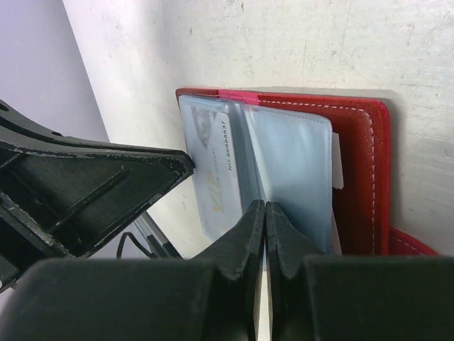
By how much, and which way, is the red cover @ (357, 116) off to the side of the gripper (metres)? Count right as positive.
0.029
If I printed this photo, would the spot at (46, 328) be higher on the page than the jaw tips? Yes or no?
No
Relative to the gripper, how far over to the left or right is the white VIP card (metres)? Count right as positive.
-0.031
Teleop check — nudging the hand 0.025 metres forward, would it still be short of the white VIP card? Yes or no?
Yes
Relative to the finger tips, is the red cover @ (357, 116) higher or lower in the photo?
Higher
